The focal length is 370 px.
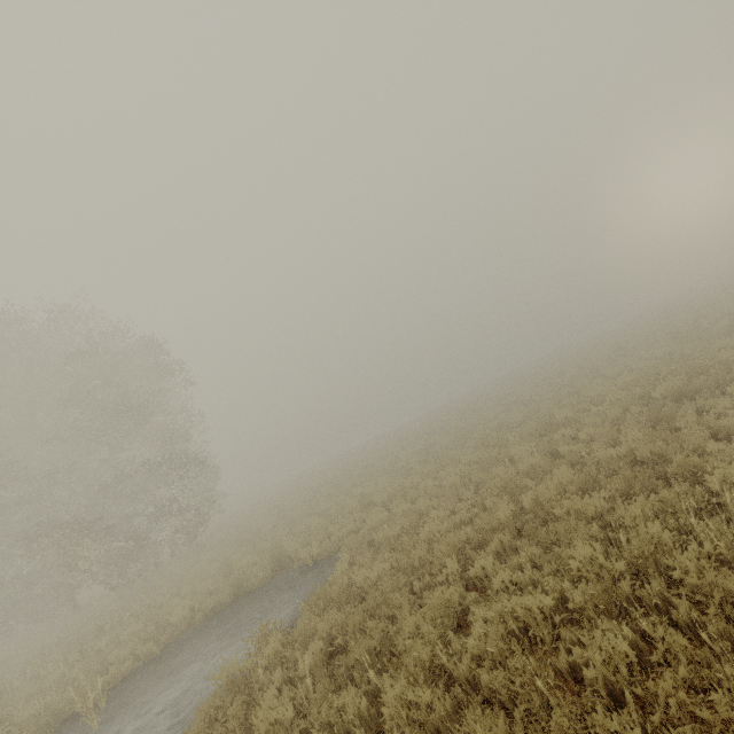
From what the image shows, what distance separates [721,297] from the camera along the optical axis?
2517 cm

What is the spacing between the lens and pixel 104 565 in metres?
19.2

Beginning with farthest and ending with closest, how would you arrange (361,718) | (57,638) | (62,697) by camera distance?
(57,638), (62,697), (361,718)

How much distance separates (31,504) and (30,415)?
4413 millimetres

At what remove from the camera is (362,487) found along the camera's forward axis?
1845 centimetres

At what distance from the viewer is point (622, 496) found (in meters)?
6.25

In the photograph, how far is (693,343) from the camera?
14703 mm

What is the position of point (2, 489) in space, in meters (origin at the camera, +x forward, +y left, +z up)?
(16.41, 16.28, -5.46)

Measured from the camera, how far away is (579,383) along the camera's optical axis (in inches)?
695

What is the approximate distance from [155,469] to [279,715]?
19031 mm

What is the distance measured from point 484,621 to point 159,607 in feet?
42.5

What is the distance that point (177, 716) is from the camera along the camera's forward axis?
6.67 meters

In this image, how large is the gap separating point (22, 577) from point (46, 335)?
13091mm

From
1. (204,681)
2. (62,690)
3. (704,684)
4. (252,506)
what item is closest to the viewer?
(704,684)

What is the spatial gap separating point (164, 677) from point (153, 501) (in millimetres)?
14613

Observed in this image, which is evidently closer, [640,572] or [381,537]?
[640,572]

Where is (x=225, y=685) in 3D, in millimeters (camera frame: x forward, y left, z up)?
(5727, 2210, -4966)

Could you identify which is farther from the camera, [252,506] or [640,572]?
[252,506]

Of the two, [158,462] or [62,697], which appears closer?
[62,697]

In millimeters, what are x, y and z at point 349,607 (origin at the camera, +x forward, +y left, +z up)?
(6586, 319, -4312)

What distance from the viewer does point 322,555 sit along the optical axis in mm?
11586

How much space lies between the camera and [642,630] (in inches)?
145
